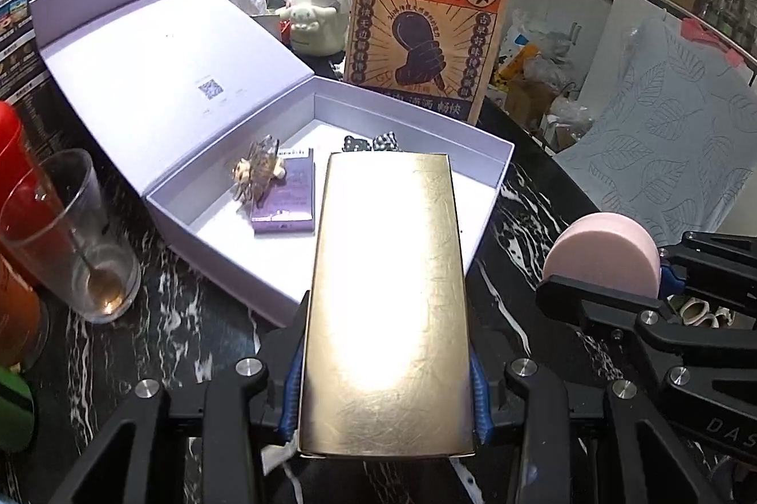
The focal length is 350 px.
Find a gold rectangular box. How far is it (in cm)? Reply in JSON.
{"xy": [385, 376], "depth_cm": 8.1}
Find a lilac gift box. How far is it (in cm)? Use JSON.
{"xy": [166, 72], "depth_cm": 25.9}
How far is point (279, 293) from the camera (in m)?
0.183
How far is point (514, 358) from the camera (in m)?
0.082
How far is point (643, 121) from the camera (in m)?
0.633
